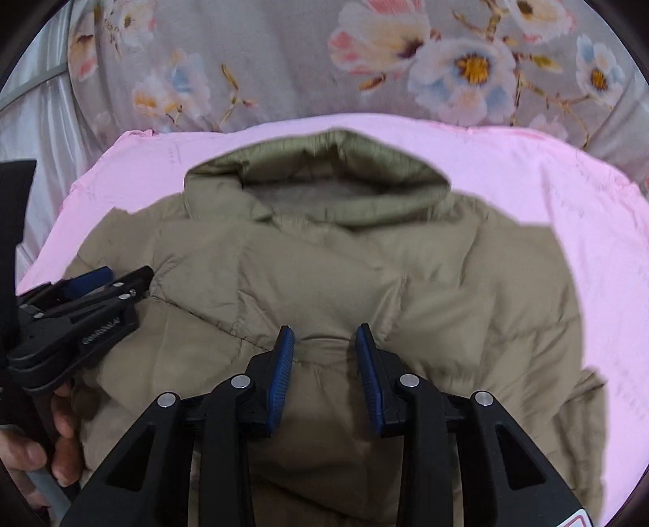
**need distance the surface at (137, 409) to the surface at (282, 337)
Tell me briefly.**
My estimate is 0.083 meters.

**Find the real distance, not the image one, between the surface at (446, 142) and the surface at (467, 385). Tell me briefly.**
About 0.360 meters.

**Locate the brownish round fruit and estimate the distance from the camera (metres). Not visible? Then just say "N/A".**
N/A

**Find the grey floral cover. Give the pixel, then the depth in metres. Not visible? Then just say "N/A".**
(284, 61), 0.334 meters

